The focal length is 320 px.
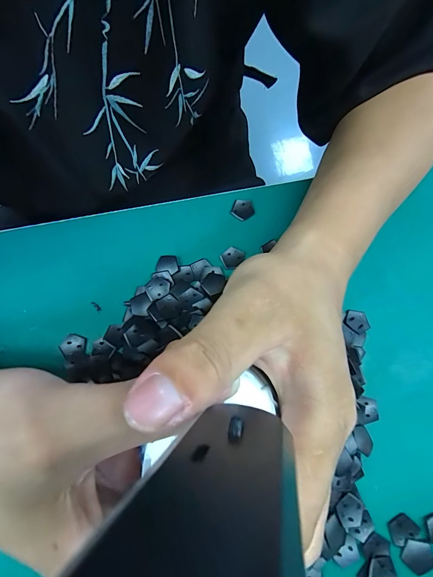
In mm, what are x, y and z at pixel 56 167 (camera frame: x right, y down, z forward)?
(-122, -92, 240)

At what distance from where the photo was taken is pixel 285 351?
122 mm

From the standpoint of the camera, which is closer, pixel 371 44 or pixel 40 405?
pixel 40 405

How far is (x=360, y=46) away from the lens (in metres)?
0.195

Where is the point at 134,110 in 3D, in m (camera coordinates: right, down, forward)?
(-0.060, -0.130, 0.231)

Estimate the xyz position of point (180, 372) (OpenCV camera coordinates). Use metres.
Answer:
(-0.011, 0.025, 0.093)

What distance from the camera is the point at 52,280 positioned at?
0.873 feet

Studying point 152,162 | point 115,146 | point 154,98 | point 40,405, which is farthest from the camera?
point 152,162

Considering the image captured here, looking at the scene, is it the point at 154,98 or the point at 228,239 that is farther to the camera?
the point at 228,239

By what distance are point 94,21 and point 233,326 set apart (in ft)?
0.629

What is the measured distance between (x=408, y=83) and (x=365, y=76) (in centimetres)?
3.0

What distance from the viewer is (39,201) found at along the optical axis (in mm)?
304

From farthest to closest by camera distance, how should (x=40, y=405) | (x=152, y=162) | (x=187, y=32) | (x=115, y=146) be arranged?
(x=152, y=162), (x=115, y=146), (x=187, y=32), (x=40, y=405)

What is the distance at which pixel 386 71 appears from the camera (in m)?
0.210

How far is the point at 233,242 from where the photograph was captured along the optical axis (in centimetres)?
26.3

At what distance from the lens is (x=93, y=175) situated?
0.859 ft

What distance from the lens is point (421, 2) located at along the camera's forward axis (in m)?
0.180

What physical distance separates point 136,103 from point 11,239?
16.3 cm

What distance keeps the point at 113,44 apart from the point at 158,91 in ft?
0.122

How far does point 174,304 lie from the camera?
0.795 feet

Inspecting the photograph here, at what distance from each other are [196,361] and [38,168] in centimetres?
22.9

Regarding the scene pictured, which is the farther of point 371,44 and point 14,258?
point 14,258

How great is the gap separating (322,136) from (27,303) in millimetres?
294
